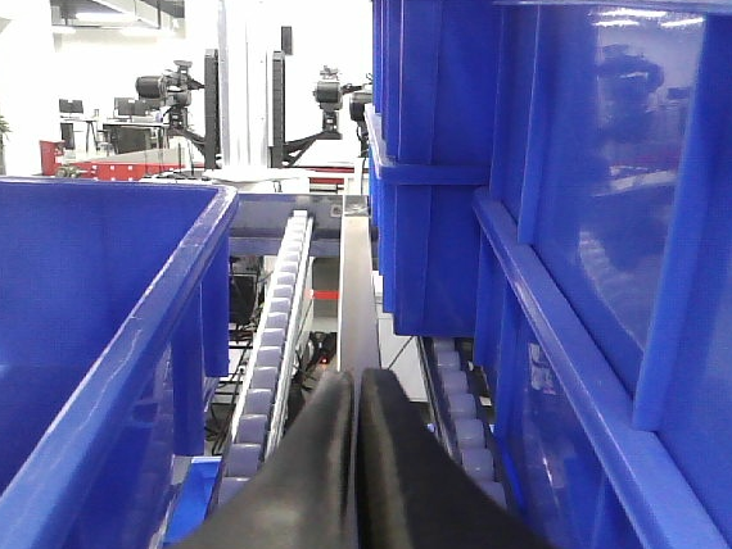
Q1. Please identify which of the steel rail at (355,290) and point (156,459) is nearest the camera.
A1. point (156,459)

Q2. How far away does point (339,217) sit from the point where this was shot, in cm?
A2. 97.2 cm

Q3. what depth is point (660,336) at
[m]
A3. 0.222 m

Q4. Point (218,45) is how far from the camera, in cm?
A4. 216.8 cm

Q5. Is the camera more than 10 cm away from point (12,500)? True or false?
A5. true

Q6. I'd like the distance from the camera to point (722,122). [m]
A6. 0.193 m

